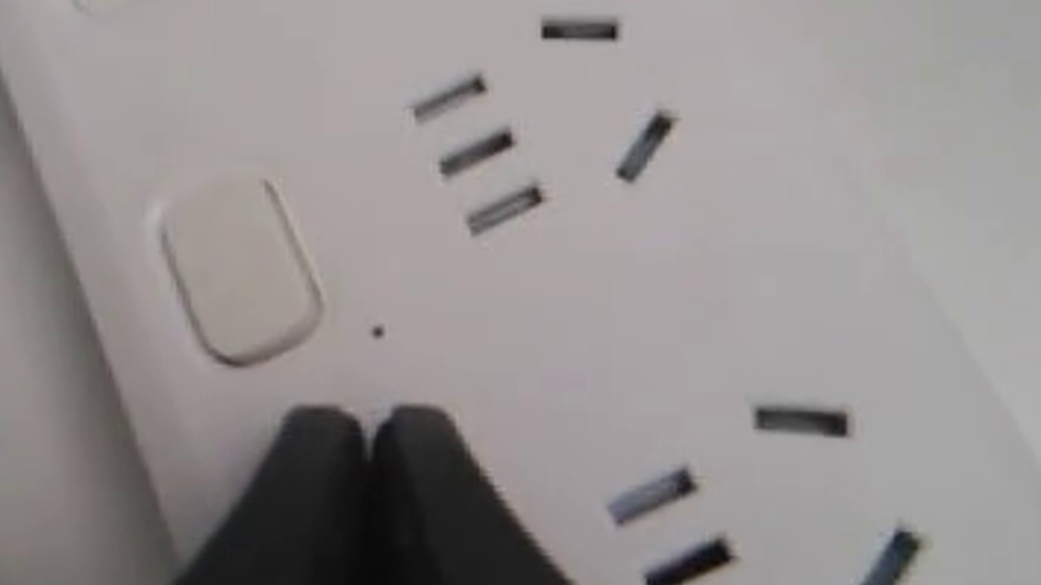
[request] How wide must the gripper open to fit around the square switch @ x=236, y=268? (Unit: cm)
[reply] ~1.2 centimeters
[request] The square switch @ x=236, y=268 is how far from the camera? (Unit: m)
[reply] ~0.135 meters
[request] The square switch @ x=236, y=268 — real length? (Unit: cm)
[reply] ~1.8 centimeters
